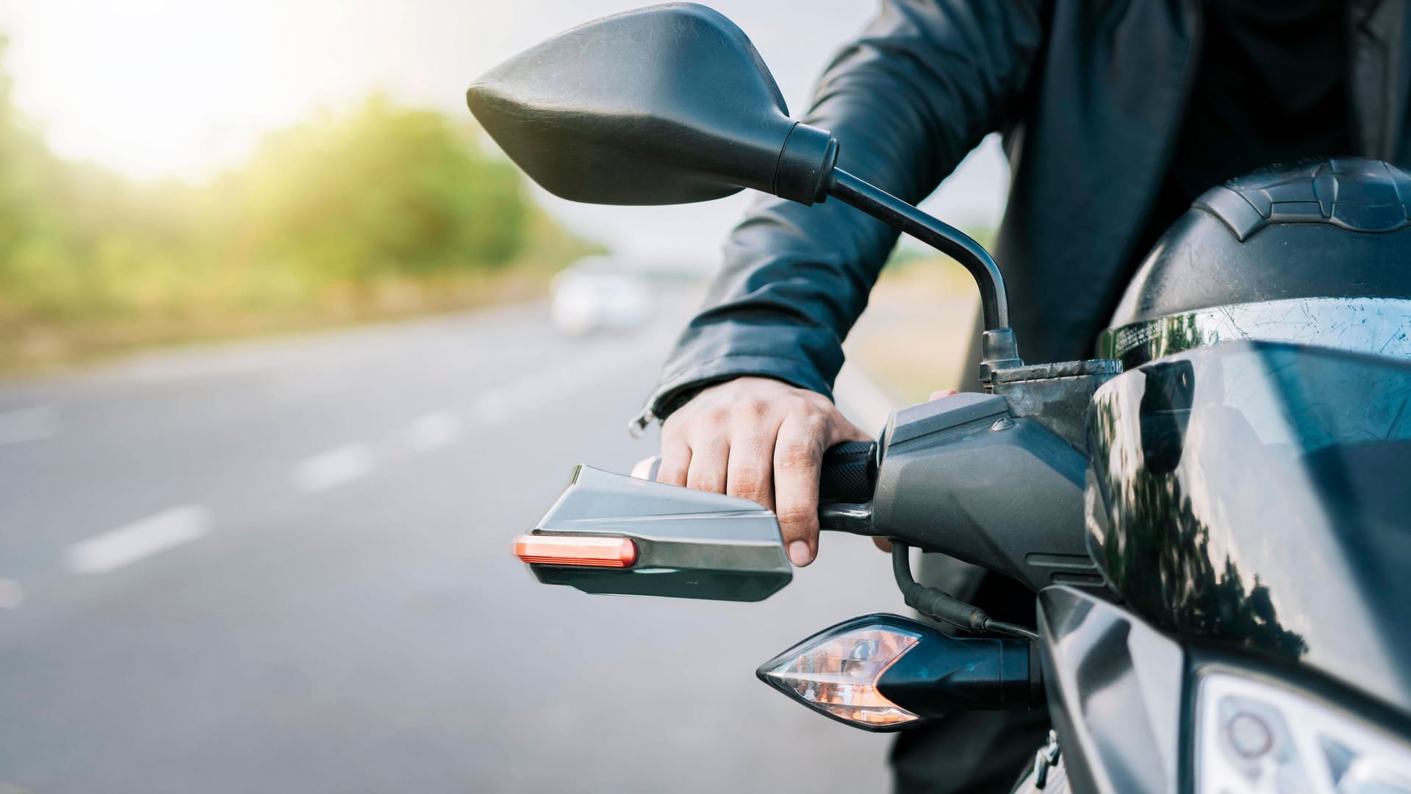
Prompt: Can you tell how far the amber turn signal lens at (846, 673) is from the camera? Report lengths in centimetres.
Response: The range from the camera to the amber turn signal lens at (846, 673) is 67.5 centimeters.

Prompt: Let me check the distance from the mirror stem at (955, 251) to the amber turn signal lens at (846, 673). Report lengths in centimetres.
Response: The mirror stem at (955, 251) and the amber turn signal lens at (846, 673) sit about 21.3 centimeters from each other.

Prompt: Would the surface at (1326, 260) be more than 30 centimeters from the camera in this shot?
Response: yes

